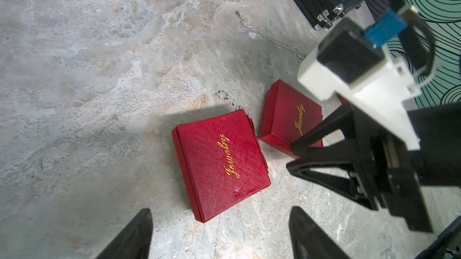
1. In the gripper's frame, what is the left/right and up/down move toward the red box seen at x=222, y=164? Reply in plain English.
Go 0.2 cm right and 3.8 cm down.
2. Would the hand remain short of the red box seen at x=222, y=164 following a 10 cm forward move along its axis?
No
